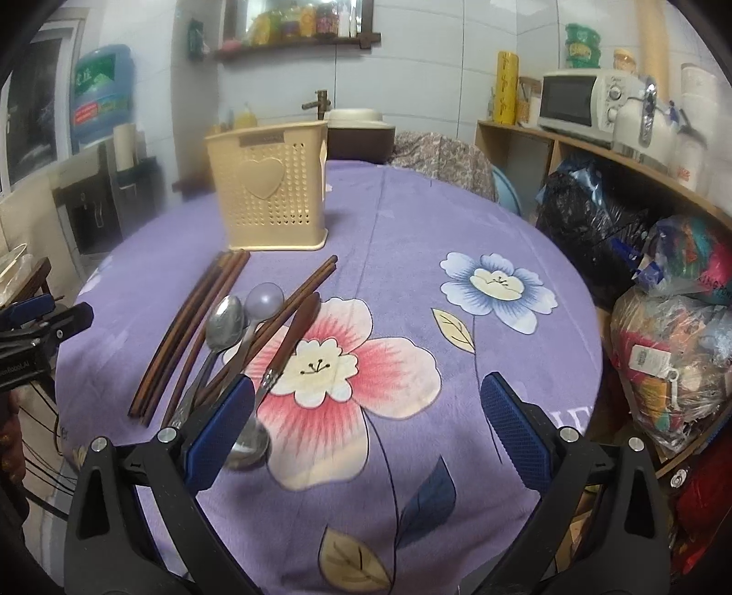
Looking at point (343, 134) and point (375, 77), the one further back is point (375, 77).
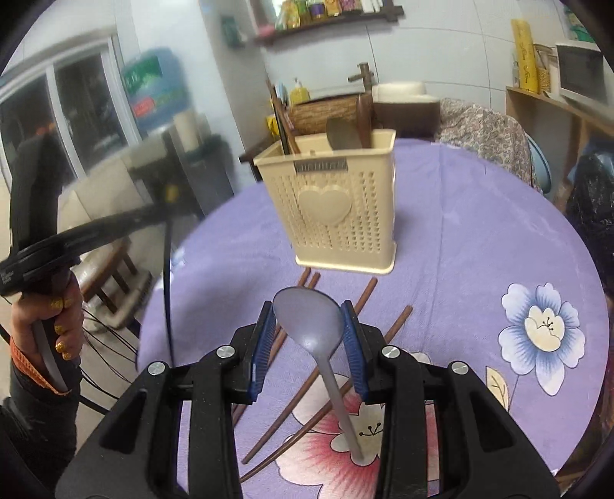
Looking at point (268, 329) and point (397, 319), the one further back is point (397, 319).
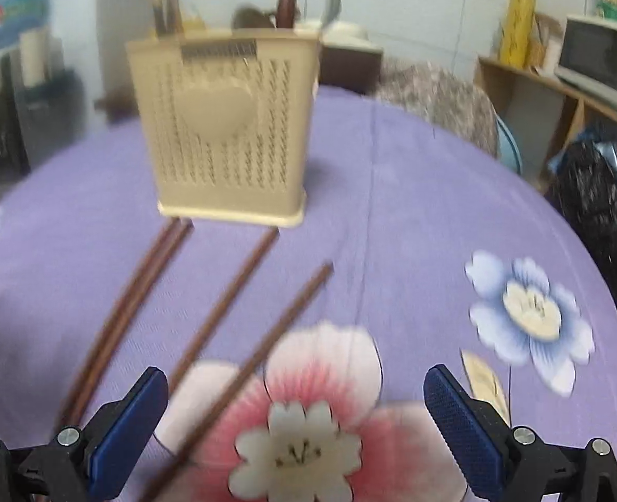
Looking at point (540, 105) and point (237, 429), the one further back is point (540, 105).
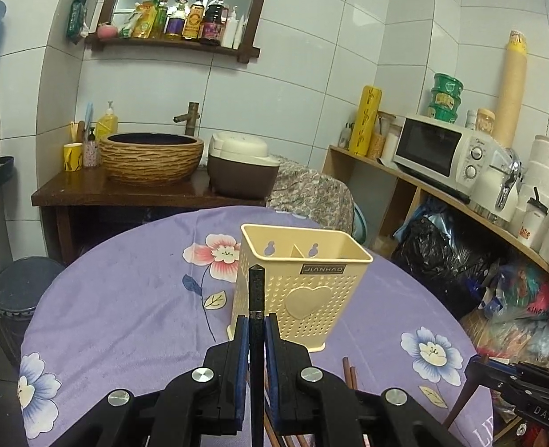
Looking at point (217, 317) and point (387, 156), the one further back is point (387, 156).
